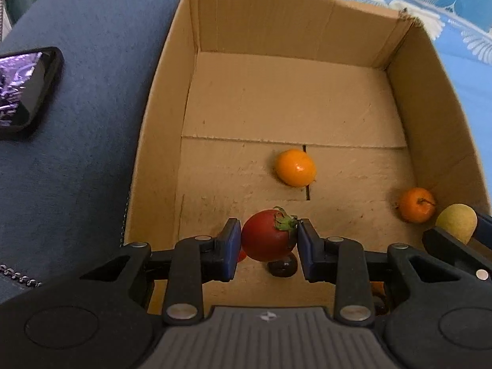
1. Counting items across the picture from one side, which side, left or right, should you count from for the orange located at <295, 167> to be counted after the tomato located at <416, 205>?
Right.
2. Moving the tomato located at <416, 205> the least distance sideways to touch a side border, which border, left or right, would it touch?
Right.
